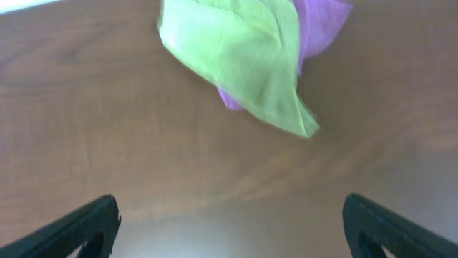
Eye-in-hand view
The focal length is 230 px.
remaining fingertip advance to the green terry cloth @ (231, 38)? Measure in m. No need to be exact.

0.22 m.

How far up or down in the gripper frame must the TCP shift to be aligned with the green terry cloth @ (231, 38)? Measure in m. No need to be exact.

You'd move 0.05 m up.

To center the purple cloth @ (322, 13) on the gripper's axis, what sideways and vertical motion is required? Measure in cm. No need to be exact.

Shift 12 cm right and 8 cm up.

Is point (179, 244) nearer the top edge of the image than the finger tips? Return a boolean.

False.

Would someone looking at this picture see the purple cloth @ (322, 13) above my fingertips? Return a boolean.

True.

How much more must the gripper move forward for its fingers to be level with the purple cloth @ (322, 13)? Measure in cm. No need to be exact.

That'd be 27 cm.

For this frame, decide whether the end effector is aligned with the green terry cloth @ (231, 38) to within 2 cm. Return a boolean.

False

